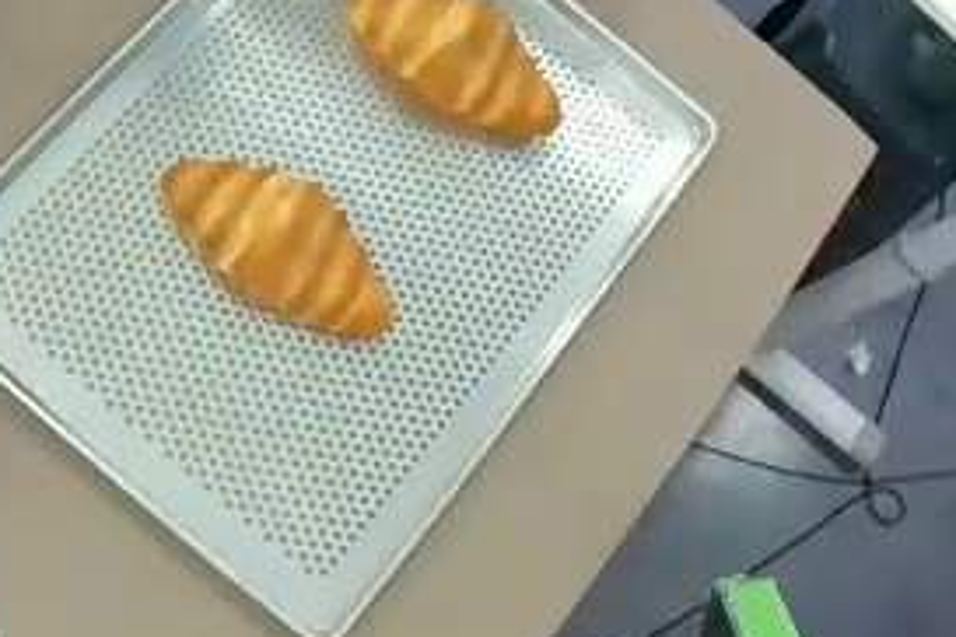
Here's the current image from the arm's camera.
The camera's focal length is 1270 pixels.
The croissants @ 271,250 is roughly 7 cm across.
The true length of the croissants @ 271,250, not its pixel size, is 13 cm.
